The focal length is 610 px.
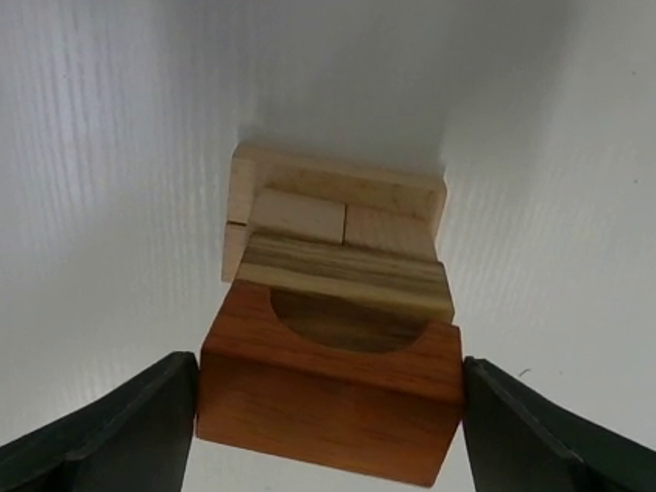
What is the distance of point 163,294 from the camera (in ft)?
0.820

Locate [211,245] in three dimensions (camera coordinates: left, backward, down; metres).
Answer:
(0.046, -0.239, 0.000)

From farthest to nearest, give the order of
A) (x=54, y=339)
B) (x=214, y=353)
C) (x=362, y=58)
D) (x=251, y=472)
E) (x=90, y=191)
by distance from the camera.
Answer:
(x=251, y=472), (x=54, y=339), (x=90, y=191), (x=362, y=58), (x=214, y=353)

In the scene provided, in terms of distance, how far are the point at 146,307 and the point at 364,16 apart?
143mm

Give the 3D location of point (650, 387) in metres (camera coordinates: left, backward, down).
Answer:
(-0.140, -0.257, 0.061)

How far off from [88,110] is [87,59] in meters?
0.018

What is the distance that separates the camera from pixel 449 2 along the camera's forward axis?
19.7cm

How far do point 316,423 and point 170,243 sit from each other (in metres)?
0.124

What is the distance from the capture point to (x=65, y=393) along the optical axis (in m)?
0.276

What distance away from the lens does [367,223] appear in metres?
0.201

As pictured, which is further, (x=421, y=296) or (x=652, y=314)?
(x=652, y=314)

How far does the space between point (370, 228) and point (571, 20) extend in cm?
9.2

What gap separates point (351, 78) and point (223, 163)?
0.181 ft

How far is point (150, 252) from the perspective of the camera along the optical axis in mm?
242

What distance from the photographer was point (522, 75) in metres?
0.205

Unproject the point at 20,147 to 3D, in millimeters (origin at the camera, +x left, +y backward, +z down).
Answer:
(113, -226, -36)

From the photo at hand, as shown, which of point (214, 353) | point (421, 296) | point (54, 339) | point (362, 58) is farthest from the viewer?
point (54, 339)

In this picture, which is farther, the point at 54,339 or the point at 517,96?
the point at 54,339

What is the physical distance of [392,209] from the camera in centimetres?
21.4

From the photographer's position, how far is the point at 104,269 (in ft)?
0.808

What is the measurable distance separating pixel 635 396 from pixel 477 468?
167mm

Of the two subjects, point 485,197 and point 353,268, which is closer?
point 353,268

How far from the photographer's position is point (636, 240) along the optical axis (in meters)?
0.228
